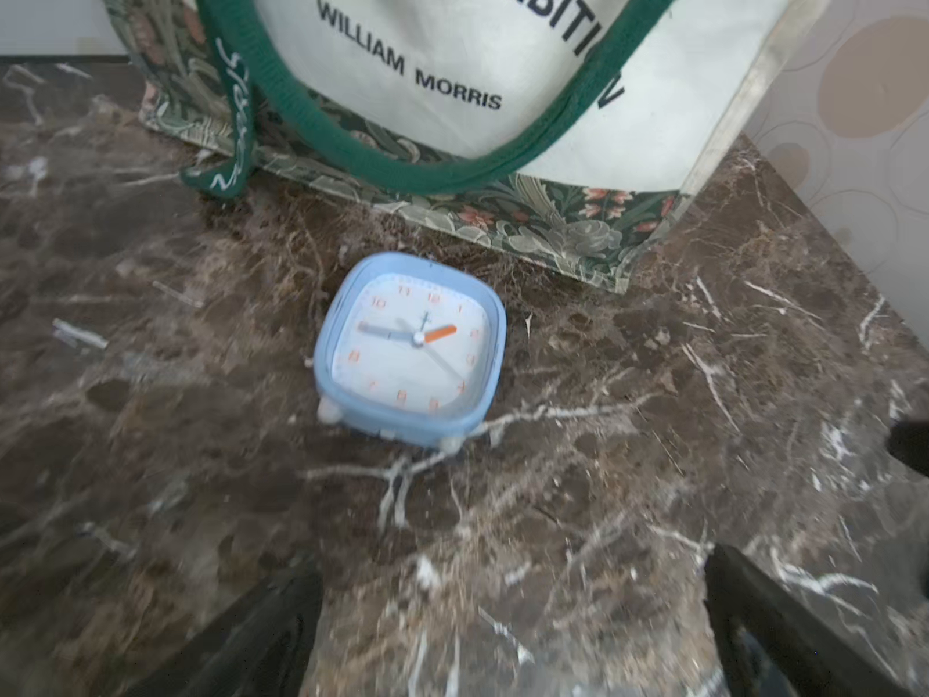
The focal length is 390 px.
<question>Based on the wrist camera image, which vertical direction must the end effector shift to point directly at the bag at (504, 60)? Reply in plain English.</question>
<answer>Shift up, then it points at the bag.</answer>
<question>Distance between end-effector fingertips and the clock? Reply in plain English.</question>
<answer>The clock is 0.137 m away.</answer>
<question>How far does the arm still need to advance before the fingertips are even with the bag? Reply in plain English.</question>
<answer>Approx. 0.120 m.</answer>
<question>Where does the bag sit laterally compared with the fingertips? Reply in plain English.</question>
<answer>That's 0.003 m left.</answer>
